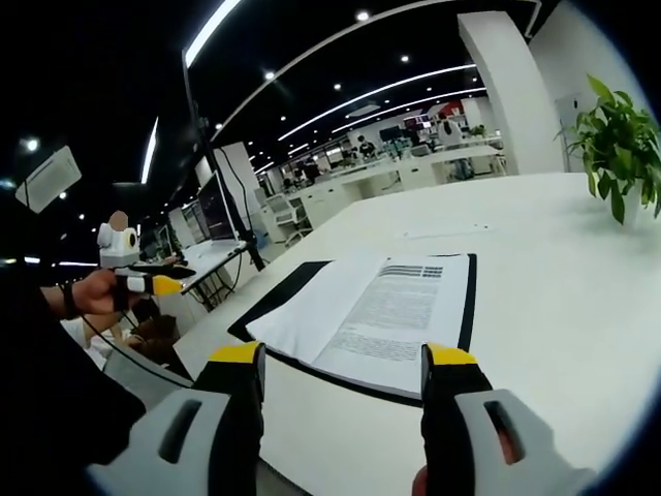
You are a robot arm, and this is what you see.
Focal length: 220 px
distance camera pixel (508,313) 23.0 cm
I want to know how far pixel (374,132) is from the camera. 560.3 cm
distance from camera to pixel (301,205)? 339.9 cm
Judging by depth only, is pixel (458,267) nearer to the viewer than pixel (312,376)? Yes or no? no
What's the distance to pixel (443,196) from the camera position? 80.3 cm
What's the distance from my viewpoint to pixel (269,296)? 55.3 cm
